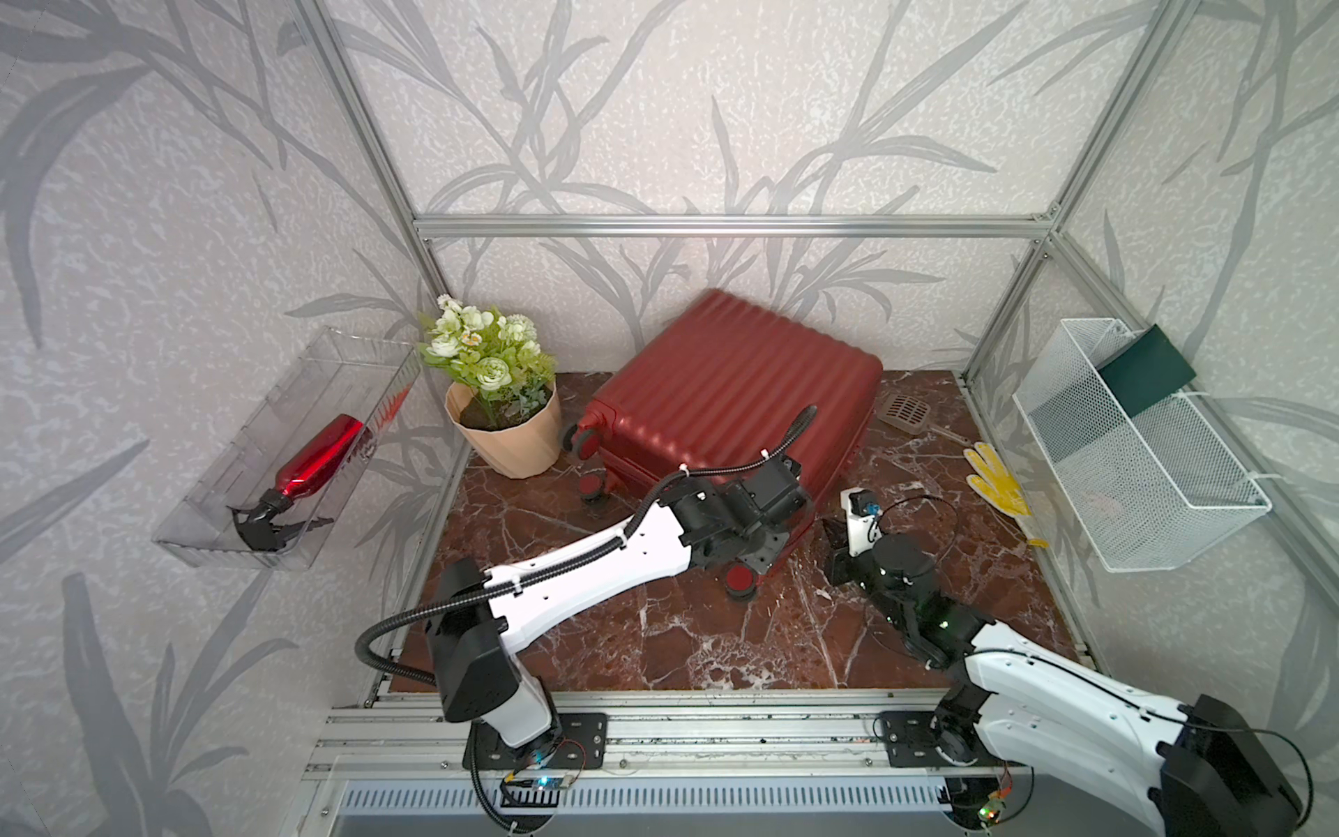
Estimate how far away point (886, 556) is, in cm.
62.8
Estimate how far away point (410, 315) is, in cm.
99.3
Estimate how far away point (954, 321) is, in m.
1.169
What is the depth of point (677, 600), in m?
0.892
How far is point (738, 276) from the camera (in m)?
1.078
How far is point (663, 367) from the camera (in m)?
0.908
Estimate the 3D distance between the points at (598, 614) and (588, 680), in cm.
10.3
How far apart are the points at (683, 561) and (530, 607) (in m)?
0.144
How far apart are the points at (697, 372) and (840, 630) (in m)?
0.499
